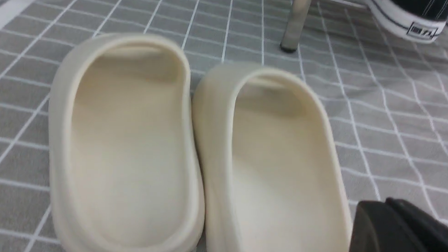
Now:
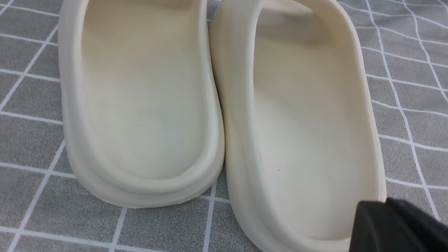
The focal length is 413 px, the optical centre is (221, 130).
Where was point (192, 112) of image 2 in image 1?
[174, 180]
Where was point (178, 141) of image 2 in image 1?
[160, 208]
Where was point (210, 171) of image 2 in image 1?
[190, 238]
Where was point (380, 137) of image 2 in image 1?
[351, 204]
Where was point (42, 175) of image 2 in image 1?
[27, 240]
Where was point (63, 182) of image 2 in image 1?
[47, 248]
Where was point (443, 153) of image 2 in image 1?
hidden
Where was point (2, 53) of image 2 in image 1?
out of view
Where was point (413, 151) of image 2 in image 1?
hidden
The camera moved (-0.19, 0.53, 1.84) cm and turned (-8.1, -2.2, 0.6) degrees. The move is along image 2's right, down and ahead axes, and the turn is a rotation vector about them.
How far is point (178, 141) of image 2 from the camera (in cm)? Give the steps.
Same point in image 1: (160, 208)
Lens distortion: small
With the camera's turn undone = (160, 208) rotated by (8.1, 2.2, -0.6) degrees = (178, 149)
Parallax in y = 149 − 141 = 8 px, too small to triangulate
Estimated depth ≈ 24.2 cm
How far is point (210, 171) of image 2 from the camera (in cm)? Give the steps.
Same point in image 1: (190, 238)
Lens distortion: small
With the camera's turn undone = (190, 238) rotated by (8.1, 2.2, -0.6) degrees = (207, 178)
Parallax in y = 178 − 171 = 7 px, too small to triangulate
Estimated depth ≈ 23.3 cm
